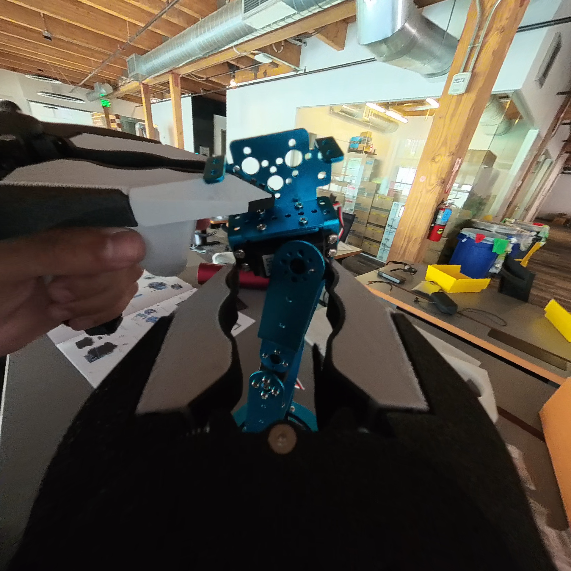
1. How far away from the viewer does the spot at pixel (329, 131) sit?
Somewhere near 15ft.
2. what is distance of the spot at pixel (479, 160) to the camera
10ft or so.
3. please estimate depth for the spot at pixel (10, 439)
The depth is 1ft.
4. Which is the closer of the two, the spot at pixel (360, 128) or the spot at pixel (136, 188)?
The spot at pixel (136, 188) is closer to the camera.
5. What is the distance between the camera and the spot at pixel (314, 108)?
15ft or so.
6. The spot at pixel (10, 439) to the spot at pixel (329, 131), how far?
~18ft
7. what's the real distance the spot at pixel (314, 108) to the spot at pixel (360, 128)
4ft or so.
